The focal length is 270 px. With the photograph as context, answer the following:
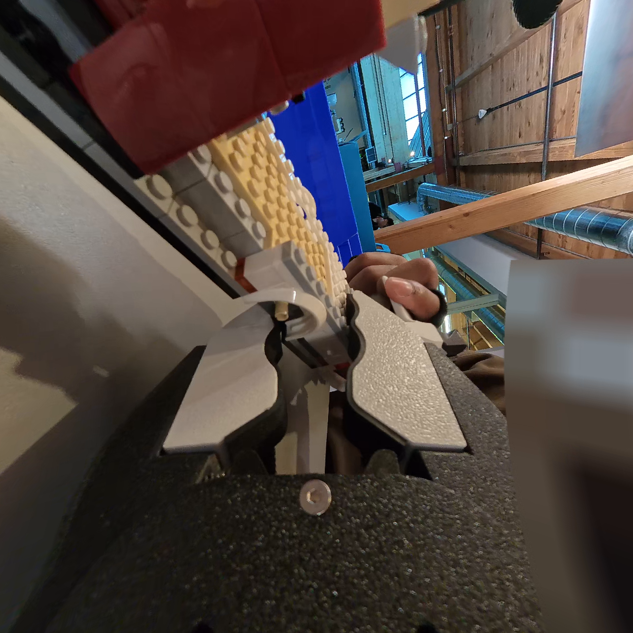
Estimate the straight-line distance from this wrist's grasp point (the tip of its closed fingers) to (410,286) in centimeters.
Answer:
6.3

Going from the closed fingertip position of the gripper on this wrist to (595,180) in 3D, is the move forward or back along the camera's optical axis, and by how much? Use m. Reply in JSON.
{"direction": "forward", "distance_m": 1.378}

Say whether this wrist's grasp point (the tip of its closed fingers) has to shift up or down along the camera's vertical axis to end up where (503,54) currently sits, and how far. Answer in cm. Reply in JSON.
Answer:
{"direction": "up", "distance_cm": 343.1}

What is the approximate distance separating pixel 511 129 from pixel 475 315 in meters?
2.700

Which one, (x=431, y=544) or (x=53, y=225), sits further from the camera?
(x=53, y=225)

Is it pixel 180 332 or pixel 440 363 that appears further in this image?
pixel 180 332

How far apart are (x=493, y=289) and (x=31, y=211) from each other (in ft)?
12.833

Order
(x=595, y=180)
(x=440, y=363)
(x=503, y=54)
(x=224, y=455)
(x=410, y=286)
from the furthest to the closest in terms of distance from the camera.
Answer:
(x=503, y=54)
(x=595, y=180)
(x=410, y=286)
(x=440, y=363)
(x=224, y=455)

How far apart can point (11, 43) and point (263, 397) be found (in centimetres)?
7.6

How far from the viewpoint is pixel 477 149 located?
4.709 m

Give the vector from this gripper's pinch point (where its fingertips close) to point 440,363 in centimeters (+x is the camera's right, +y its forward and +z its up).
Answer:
(4.0, -5.9, -2.5)

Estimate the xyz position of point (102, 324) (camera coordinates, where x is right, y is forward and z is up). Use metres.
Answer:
(-0.082, 0.101, -0.003)

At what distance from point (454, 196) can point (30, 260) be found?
5184 millimetres

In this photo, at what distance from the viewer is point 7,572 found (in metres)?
0.065

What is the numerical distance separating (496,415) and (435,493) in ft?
0.104

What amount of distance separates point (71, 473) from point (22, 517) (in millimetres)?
13

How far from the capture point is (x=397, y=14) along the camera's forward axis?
4.4cm

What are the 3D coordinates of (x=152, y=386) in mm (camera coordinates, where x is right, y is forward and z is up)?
(-72, 117, -31)

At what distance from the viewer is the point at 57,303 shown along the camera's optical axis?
8.9 cm

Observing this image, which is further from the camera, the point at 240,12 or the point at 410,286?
the point at 410,286

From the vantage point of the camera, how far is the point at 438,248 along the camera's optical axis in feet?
15.495

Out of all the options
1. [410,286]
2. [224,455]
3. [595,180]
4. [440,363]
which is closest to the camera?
[224,455]

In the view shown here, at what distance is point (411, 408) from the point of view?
0.232 ft

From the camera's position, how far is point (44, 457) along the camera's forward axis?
77 millimetres

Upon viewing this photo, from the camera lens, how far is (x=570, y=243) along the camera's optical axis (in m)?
3.094

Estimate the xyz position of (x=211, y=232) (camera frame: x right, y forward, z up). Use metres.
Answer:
(-0.027, 0.069, 0.022)

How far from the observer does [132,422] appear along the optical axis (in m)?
0.067
